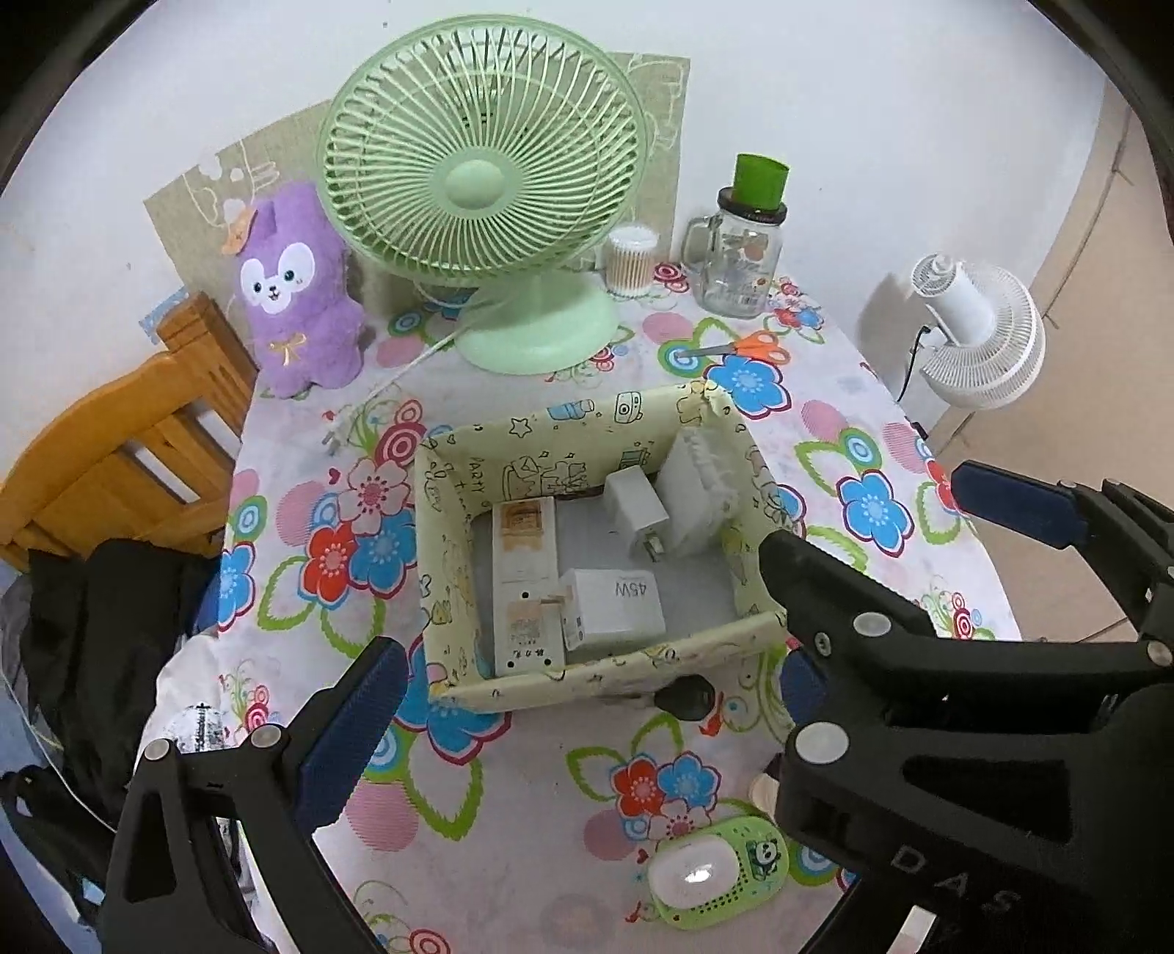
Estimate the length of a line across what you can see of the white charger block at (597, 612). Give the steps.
Physical size ≈ 6.0 cm
Edge pixels: (562, 615), (660, 607)
Size in the image = √((660 - 562)² + (615 - 607)²) = 98 px
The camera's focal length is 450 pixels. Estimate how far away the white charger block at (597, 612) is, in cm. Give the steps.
Depth = focal length · physical size / size in the image = 450 · 6.0 / 98 = 27.6 cm
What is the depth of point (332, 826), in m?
0.222
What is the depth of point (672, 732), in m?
0.264
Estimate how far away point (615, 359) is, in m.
0.424
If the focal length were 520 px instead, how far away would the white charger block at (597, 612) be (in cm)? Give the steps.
Depth = focal length · physical size / size in the image = 520 · 6.0 / 98 = 31.8 cm
